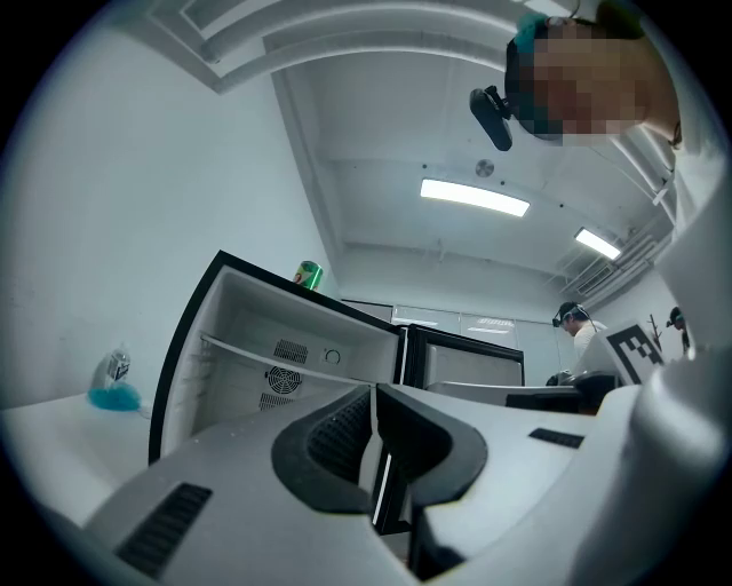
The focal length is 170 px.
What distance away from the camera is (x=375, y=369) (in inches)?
15.06

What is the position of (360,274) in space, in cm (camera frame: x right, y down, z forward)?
(-12.6, -32.4, 288.3)

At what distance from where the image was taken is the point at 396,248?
3017mm

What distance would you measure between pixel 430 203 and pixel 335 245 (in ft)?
5.405

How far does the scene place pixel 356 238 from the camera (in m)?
2.986

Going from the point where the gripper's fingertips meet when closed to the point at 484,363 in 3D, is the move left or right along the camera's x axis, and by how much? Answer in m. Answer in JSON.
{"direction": "right", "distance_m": 0.282}

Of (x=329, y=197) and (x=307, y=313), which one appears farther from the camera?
(x=329, y=197)

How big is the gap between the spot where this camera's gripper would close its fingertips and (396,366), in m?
0.274

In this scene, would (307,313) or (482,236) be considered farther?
(482,236)

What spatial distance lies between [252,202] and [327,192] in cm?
152.5

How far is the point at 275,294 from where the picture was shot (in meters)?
0.284

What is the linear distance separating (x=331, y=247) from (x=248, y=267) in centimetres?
259.5

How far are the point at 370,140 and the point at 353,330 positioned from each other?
2132mm

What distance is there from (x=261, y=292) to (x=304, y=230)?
150.2 cm

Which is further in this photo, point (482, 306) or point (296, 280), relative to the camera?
point (482, 306)

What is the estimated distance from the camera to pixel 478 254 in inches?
105.32

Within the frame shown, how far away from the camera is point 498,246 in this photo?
95.55 inches

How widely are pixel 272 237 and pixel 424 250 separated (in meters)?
2.448

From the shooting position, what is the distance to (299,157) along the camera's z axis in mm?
1451

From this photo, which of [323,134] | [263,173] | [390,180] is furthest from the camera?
[390,180]

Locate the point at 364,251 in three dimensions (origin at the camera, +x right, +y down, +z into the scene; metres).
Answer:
(-0.073, -0.759, 3.056)

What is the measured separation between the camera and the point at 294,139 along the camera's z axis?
128.1 cm

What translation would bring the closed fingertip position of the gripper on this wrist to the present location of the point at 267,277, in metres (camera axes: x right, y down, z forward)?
(-0.183, -0.081, 0.165)

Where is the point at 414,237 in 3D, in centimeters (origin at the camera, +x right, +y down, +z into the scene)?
(76.2, -92.3, 273.0)

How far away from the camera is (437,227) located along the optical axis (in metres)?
2.469

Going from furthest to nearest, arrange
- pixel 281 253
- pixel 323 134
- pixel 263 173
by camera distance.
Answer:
1. pixel 323 134
2. pixel 281 253
3. pixel 263 173

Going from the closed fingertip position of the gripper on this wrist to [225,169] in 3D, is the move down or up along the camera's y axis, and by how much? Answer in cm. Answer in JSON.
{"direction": "up", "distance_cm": 69.6}
